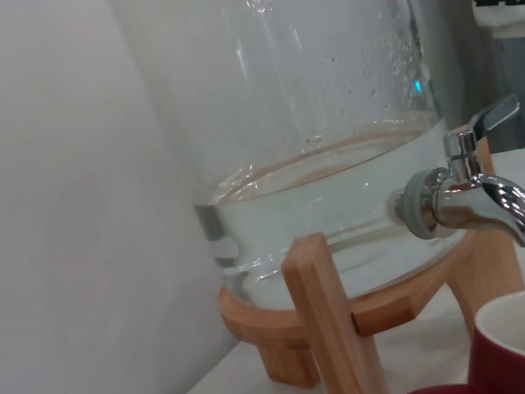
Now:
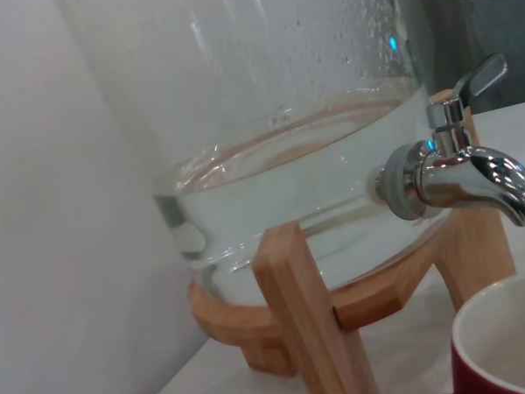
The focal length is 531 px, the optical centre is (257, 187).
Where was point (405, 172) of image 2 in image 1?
[423, 195]
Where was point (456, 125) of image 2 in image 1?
[469, 154]
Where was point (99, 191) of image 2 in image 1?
[139, 203]
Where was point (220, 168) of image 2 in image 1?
[253, 185]
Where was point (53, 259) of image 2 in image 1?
[95, 263]
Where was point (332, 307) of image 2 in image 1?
[351, 314]
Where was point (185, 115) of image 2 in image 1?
[227, 135]
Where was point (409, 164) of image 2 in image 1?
[427, 188]
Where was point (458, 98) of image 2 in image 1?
[471, 131]
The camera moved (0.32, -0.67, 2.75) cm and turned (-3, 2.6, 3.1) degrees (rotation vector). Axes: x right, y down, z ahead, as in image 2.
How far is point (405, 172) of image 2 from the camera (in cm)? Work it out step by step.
Same point in image 1: (423, 195)
Lens distortion: small
Corrected for the turn = (423, 195) rotated by (3, -2.6, -3.1) degrees = (396, 159)
Shift in y = 159 - 172 = -13 px
Pixels from centre = 159 - 187 = -28 px
Depth = (focal length * move down - pixels from centre * move ahead) / shift = (531 * (-0.67) - (-28) * 2.75) / (-13) = (-355.77 - (-77)) / (-13) = -278.77 / (-13) = 21.4 cm
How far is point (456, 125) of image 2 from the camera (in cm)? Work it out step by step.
Same point in image 1: (469, 154)
Lens distortion: small
Corrected for the turn = (469, 154) rotated by (3, -2.6, -3.1) degrees = (440, 116)
Shift in x = 440 - 456 = -16 px
Pixels from centre = 440 - 257 = 183 px
Depth = (focal length * move right - pixels from centre * move ahead) / shift = (531 * 0.32 - 183 * 2.75) / (-16) = (169.92 - 503.25) / (-16) = -333.33 / (-16) = 20.8 cm
